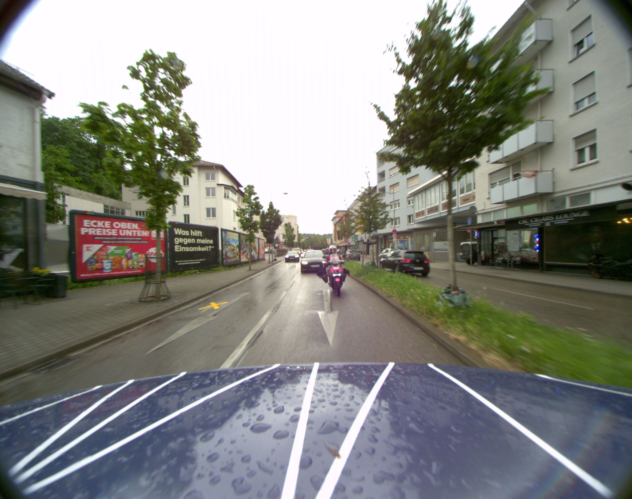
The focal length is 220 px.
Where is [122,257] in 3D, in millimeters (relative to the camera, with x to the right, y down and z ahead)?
(-8837, 242, 10061)

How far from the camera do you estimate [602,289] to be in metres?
8.66

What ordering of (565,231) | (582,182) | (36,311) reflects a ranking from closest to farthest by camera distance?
(36,311) → (582,182) → (565,231)

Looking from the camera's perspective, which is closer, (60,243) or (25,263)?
(25,263)

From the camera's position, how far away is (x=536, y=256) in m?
13.4

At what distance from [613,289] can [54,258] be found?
69.2 ft

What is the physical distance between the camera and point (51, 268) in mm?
8017

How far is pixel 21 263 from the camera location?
7.35 meters

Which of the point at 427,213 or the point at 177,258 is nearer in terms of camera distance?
the point at 177,258

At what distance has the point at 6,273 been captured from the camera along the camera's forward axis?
7.04 meters

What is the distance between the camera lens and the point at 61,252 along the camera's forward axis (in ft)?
26.8

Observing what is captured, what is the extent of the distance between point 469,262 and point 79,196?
55406mm

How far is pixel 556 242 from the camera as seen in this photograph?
40.7 feet

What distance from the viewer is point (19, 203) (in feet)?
23.9

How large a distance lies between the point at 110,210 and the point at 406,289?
54.9 m

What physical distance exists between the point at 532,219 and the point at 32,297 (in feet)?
64.8

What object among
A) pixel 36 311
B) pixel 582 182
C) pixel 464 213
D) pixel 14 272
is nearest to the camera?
pixel 36 311

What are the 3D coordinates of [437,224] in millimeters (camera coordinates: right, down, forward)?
(14363, -3252, 26426)

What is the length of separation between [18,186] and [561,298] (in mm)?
18621

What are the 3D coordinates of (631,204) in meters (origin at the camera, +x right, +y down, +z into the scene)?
(11.03, -1.65, 7.79)

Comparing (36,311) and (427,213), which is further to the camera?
(427,213)

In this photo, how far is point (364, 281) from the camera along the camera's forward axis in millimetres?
9683

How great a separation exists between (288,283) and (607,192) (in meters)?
15.5
